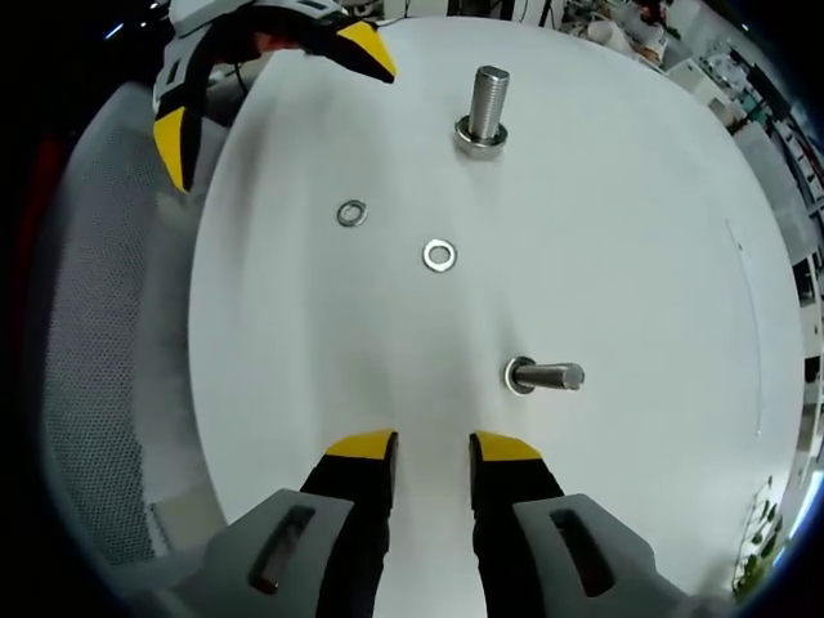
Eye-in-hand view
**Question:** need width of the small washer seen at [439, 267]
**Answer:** 0.7 inches

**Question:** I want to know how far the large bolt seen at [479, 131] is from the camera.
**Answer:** 5.7 inches

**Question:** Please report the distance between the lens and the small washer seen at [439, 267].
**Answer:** 5.9 inches

